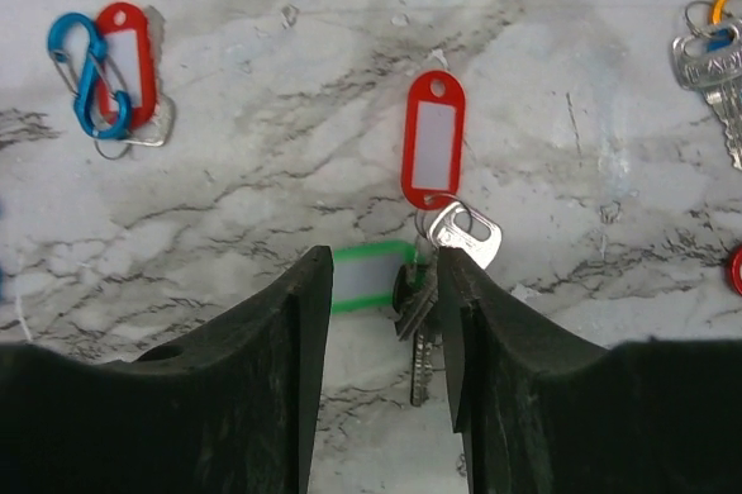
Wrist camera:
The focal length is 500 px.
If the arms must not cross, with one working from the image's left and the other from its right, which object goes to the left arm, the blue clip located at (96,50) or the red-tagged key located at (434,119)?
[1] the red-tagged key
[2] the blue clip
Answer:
2
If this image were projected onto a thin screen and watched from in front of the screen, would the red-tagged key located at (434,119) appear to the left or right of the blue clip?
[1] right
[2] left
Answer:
1
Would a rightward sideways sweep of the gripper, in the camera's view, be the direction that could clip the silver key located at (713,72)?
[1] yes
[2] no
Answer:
1
